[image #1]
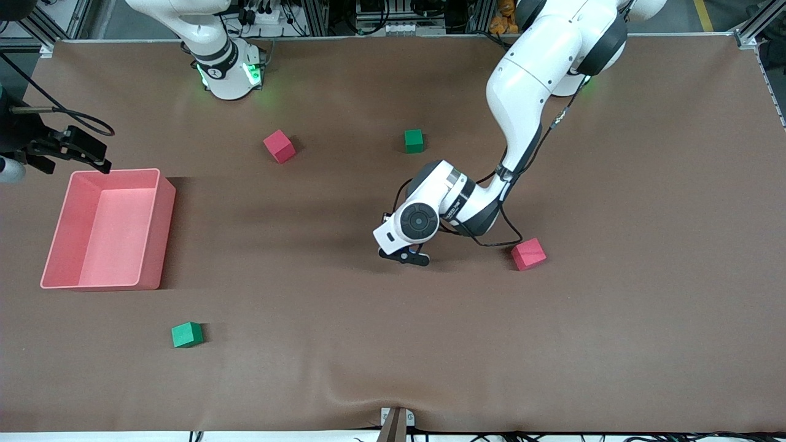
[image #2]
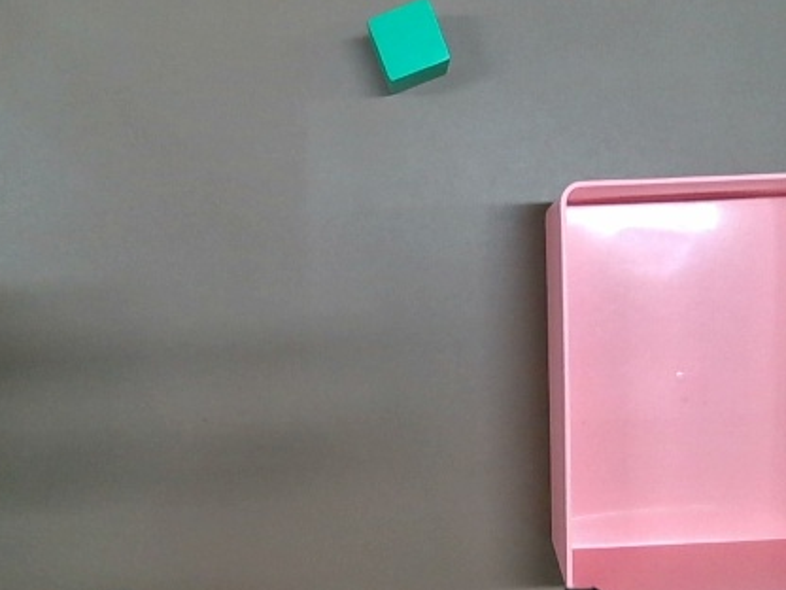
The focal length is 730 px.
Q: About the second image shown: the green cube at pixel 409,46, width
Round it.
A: Roughly 5 centimetres.
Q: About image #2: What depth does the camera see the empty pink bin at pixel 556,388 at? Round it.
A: Roughly 58 centimetres.
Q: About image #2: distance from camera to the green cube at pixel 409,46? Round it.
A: Roughly 54 centimetres.
